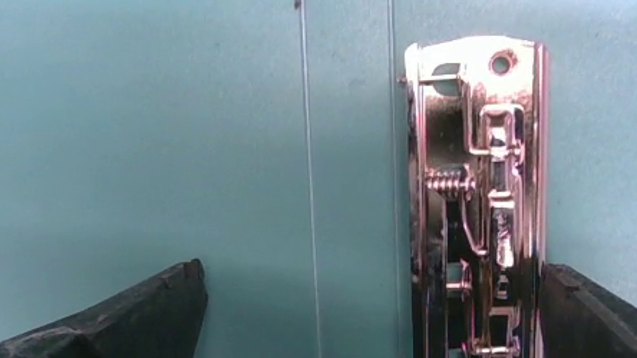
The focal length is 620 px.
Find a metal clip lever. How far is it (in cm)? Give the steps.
Position in the image: (475, 79)
Endpoints: (412, 248), (544, 248)
Span in pixels = 544 - 412 = 132 px
True span ~ 3.0 cm
Depth = focal length * true span / span in pixels = 620 * 3.0 / 132 = 14.1 cm
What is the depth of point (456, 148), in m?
0.140
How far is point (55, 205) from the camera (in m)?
0.152
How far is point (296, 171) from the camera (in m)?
0.148
